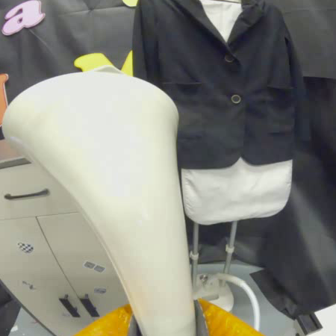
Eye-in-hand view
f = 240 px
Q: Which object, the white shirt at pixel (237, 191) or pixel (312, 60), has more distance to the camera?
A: Pixel (312, 60) is the farther one.
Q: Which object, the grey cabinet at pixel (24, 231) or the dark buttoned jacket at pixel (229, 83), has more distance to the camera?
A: The dark buttoned jacket is the farther one.
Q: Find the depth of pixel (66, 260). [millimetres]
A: Its depth is about 517 millimetres.
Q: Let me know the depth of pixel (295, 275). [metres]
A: Estimated at 1.010 metres.
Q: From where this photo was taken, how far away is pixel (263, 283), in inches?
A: About 45.9 inches from the camera.
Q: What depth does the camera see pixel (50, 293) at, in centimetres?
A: Maybe 56.0 centimetres.
